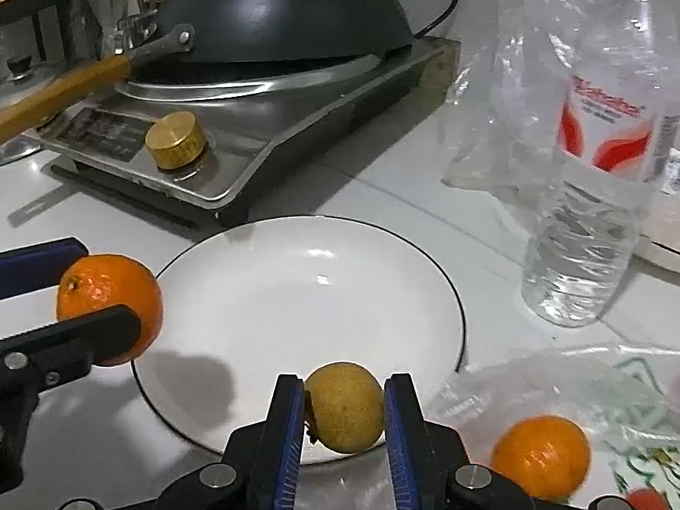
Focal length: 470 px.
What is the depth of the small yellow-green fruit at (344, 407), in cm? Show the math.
True span ≈ 2.6 cm
Edge pixels: (343, 361), (346, 455)
Apparent span = √((346 - 343)² + (455 - 361)²) = 94 px
Depth = focal length · true span / apparent span = 470 · 2.6 / 94 = 13.0 cm
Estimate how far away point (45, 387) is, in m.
0.11
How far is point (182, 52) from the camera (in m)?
0.39
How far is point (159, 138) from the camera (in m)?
0.28
